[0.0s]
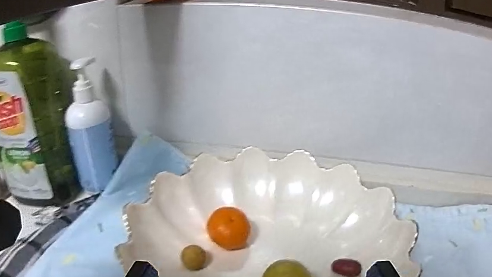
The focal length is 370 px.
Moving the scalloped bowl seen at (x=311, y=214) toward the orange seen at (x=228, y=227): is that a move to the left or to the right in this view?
left

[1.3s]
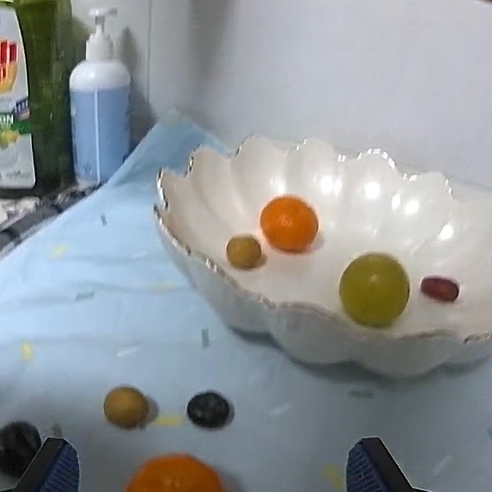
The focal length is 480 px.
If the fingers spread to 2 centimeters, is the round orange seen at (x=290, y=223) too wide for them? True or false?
true

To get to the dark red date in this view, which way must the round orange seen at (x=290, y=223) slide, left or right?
right

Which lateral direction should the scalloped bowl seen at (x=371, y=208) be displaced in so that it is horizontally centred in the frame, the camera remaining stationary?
left

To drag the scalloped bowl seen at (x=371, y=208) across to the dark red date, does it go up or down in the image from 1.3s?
down

